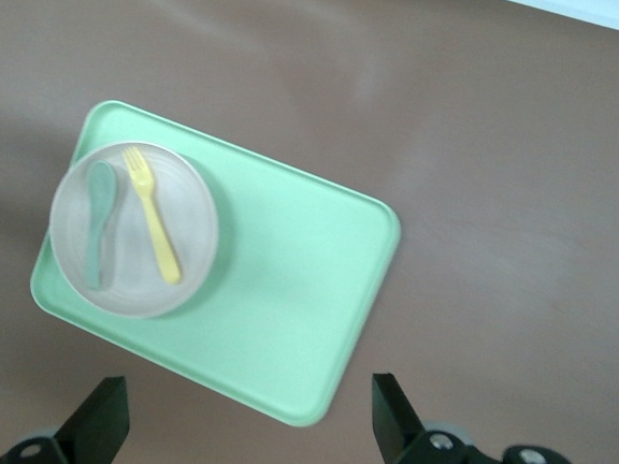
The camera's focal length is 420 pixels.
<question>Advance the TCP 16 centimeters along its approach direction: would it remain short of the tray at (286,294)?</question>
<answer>yes</answer>
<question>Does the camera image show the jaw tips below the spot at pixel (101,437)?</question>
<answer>no</answer>
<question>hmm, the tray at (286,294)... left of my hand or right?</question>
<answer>right</answer>
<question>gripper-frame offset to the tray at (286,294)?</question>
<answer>right: 2.3 centimeters; down: 4.7 centimeters; forward: 29.8 centimeters</answer>
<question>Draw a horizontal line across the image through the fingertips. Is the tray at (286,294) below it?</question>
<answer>no</answer>
